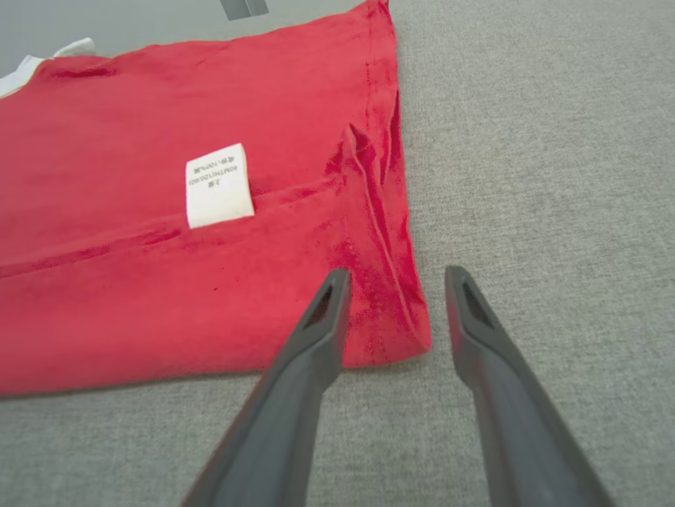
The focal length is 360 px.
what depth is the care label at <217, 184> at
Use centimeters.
16.0
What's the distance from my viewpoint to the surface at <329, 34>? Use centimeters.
25.8
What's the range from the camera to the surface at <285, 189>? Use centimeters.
16.7
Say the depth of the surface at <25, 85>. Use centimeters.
30.5
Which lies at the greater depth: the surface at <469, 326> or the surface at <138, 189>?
surface at <138, 189>
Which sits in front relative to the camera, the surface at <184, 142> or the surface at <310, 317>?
surface at <310, 317>
